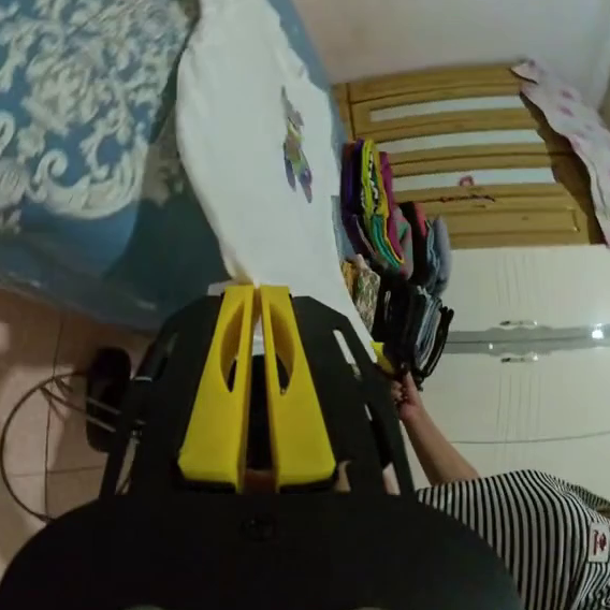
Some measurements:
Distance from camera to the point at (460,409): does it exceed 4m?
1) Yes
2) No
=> 2) No
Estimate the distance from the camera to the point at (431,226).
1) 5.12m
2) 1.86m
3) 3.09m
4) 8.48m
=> 2) 1.86m
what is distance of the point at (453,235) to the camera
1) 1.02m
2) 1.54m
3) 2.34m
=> 3) 2.34m
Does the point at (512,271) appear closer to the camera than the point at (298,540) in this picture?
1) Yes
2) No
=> 2) No
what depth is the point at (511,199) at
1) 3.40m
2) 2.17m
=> 2) 2.17m
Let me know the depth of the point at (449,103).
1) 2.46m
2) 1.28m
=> 1) 2.46m
